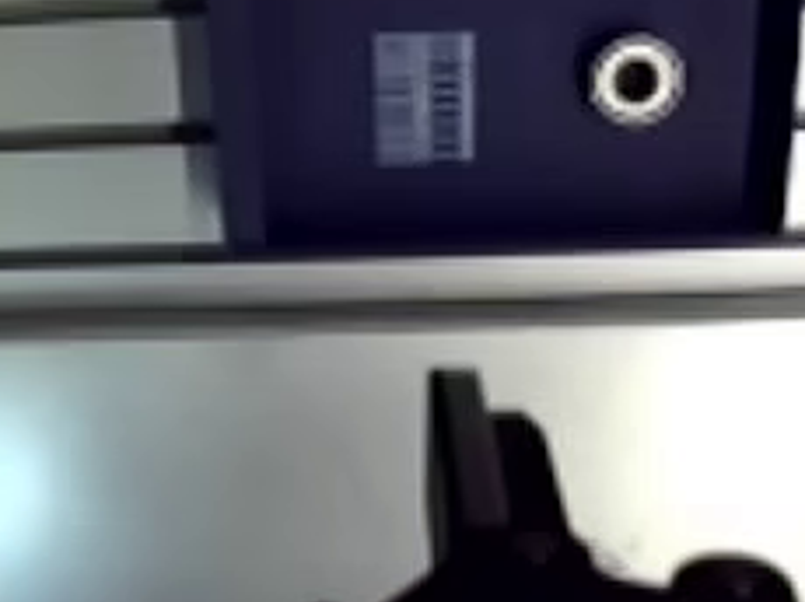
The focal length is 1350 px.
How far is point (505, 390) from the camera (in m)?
0.540
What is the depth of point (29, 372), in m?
0.532
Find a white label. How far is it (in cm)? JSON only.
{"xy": [428, 78], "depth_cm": 48.7}
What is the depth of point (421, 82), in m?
0.487
